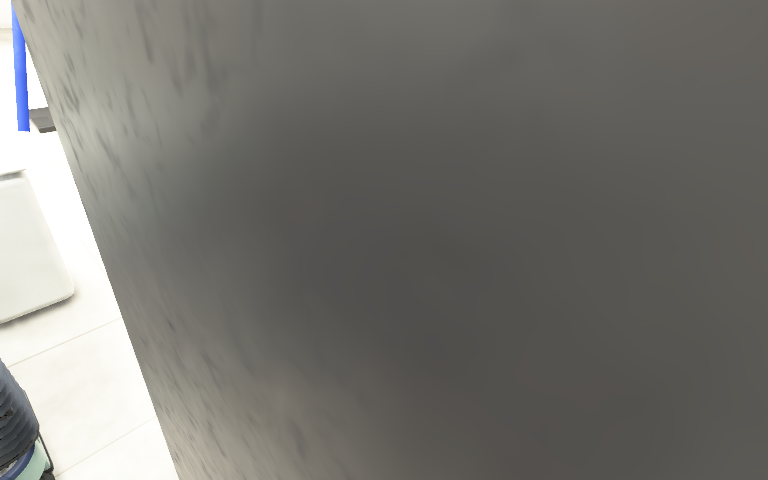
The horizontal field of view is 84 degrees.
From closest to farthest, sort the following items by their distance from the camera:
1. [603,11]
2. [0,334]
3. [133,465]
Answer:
[603,11]
[133,465]
[0,334]

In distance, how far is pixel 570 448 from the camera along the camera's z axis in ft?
0.340

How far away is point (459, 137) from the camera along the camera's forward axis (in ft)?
0.307

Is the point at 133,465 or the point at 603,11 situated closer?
the point at 603,11

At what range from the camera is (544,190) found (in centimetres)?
8.4

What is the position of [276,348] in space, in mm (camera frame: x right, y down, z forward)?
(-55, 55, 217)

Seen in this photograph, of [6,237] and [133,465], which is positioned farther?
[6,237]

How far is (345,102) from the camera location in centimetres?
11.5

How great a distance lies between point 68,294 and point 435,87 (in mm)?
2521

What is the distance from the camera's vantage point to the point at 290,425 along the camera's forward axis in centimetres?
24.5

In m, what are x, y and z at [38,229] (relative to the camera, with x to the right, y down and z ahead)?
(-1.484, -0.045, 1.833)

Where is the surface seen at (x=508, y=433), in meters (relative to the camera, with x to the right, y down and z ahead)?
(0.034, 0.053, 0.117)

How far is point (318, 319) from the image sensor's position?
0.566 feet

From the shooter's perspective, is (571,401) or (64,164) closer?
(571,401)

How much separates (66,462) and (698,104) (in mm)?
2024

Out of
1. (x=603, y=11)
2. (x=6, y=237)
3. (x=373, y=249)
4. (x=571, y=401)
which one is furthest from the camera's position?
(x=6, y=237)

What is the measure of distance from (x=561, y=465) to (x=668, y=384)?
4.1 centimetres

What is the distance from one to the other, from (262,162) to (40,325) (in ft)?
7.860

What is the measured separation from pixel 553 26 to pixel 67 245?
9.695ft

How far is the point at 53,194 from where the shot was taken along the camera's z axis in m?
2.779

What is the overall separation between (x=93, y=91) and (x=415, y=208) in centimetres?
27.6

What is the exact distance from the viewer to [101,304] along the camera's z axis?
2094 millimetres

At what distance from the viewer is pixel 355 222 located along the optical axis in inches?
5.17
